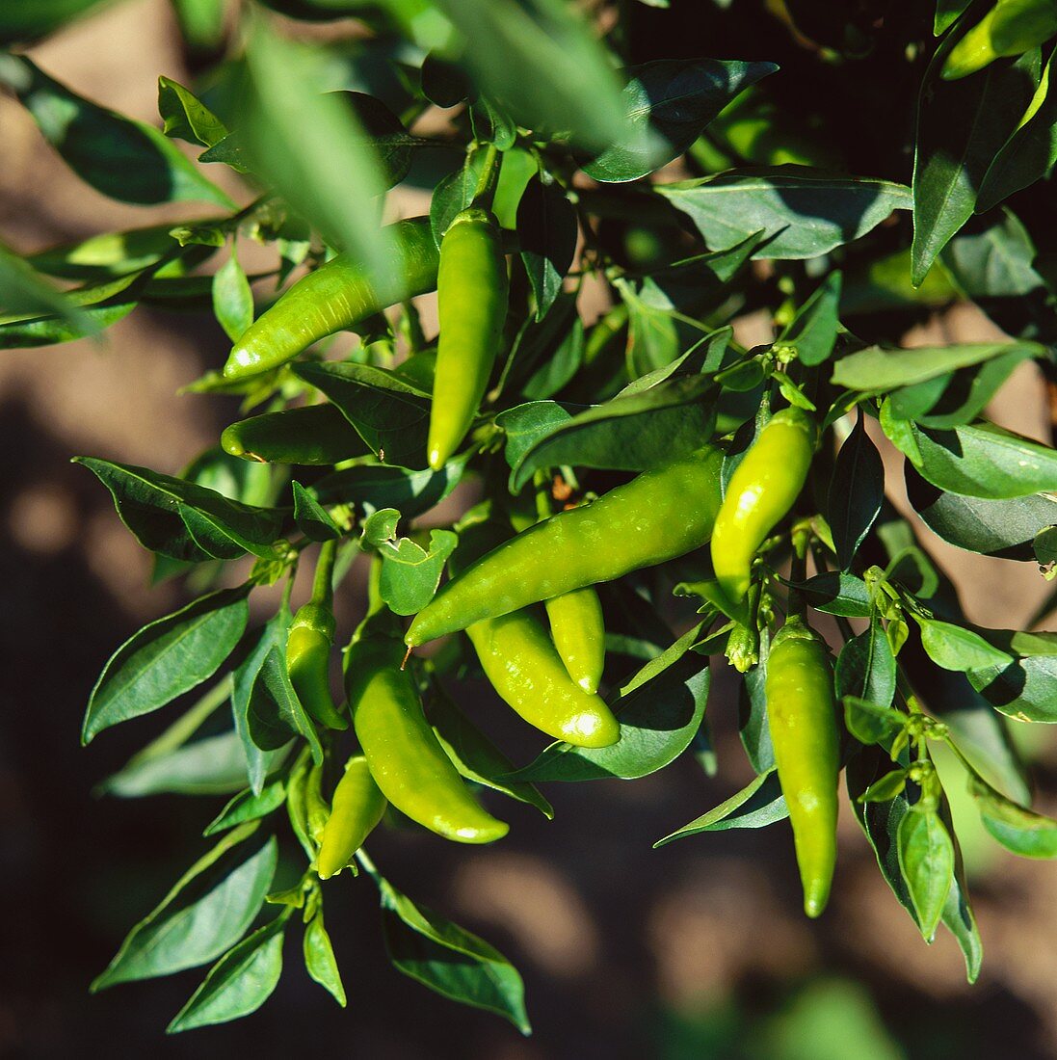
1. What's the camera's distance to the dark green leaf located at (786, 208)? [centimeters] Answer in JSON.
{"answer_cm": 37.7}
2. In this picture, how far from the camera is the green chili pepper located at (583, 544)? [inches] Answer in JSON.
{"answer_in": 13.2}
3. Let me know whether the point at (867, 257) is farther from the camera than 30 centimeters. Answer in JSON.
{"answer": true}
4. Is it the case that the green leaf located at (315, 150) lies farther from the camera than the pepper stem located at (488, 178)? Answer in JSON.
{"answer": false}
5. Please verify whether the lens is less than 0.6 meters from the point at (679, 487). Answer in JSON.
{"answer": true}
